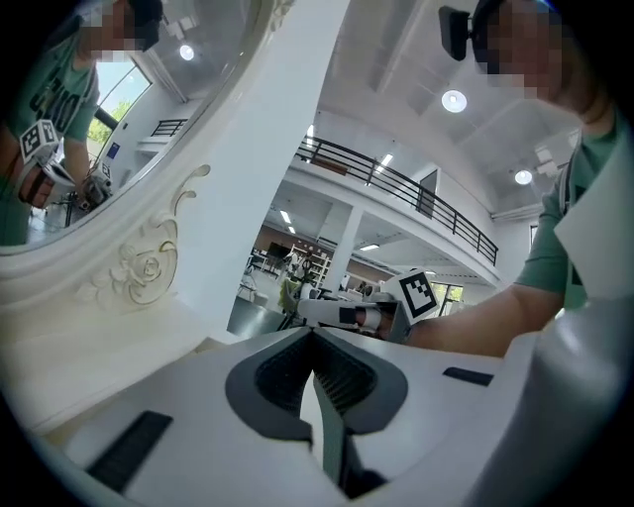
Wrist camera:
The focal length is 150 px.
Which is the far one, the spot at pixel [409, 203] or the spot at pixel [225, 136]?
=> the spot at pixel [409, 203]
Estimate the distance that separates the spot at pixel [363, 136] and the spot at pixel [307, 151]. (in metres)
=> approximately 2.21 metres
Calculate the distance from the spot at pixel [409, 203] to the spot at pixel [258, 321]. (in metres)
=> approximately 3.73 metres
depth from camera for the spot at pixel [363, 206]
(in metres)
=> approximately 2.63 metres
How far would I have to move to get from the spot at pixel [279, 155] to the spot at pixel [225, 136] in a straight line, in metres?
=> approximately 0.44 metres
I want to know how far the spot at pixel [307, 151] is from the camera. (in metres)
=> approximately 2.82 metres
